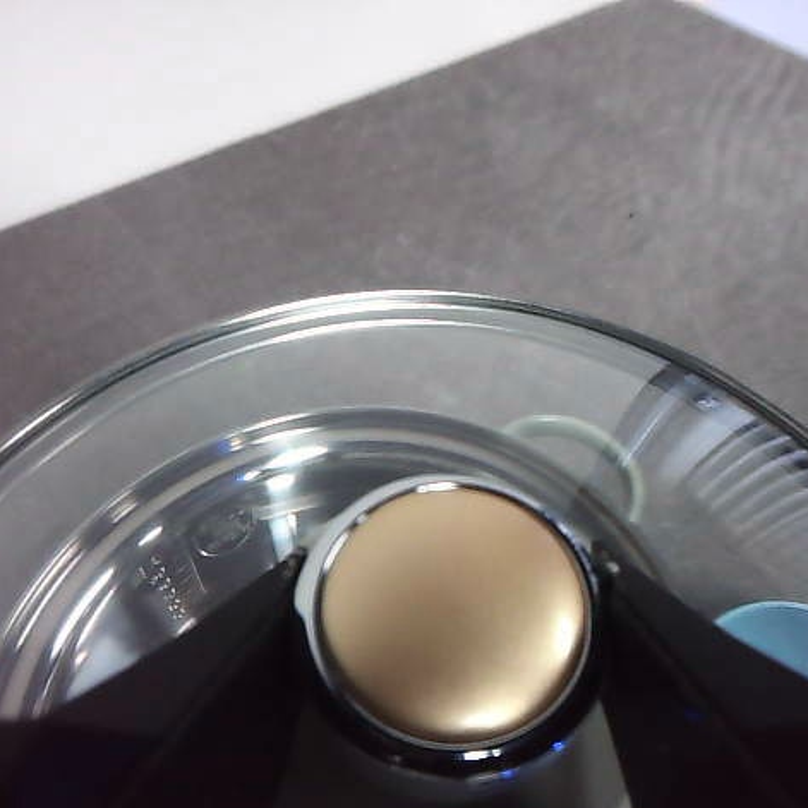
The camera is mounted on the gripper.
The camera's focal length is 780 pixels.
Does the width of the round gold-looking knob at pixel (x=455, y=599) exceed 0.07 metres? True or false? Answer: false
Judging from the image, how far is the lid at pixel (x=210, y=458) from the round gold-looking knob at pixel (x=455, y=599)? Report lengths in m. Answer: 0.094 metres
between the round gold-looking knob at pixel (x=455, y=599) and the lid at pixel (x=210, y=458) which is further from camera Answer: the lid
